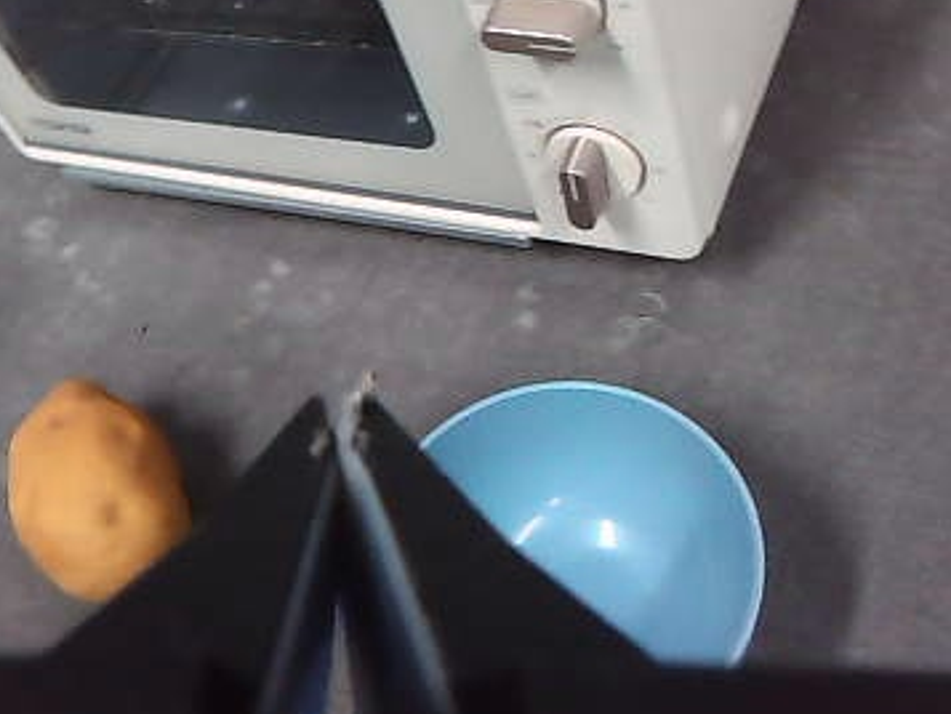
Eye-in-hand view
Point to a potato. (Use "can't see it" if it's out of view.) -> 97,486
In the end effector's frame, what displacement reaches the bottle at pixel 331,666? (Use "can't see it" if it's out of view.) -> can't see it
